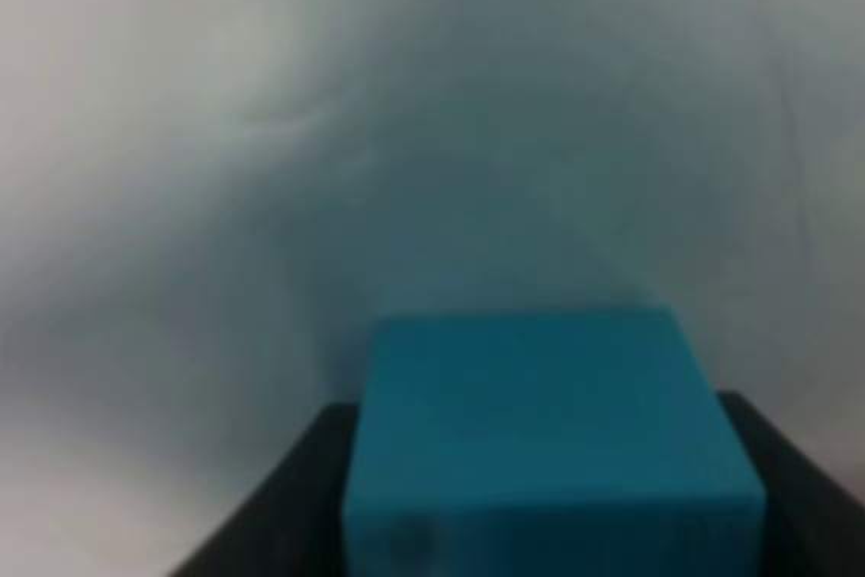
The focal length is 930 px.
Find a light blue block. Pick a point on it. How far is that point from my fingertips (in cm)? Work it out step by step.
Where the fingertips would meet: at (510, 443), depth ≈ 12.0 cm
Light blue block: at (560, 443), depth ≈ 10.9 cm
Forward = object depth - fingertip depth = 10.9 - 12.0 = -1.1 cm
Right of the fingertips ≈ 0.6 cm
Down from the fingertips ≈ -0.3 cm
Distance = sqrt(forward^2 + right^2 + down^2) = sqrt((-1.1)^2 + 0.6^2 + (-0.3)^2) = 1.3 cm
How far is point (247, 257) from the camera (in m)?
0.13
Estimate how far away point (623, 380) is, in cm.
12.1
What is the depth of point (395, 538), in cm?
10.1
